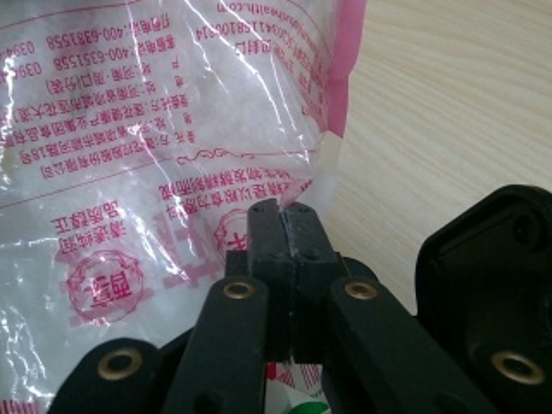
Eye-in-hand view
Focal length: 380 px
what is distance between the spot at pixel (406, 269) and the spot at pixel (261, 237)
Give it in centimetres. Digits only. 17.3
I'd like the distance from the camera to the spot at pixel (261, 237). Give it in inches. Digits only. 3.6
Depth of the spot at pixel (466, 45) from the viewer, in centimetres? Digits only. 28.8
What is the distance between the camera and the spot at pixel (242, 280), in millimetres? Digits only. 76
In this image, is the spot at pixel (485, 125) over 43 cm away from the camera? No
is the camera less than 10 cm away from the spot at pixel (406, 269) No
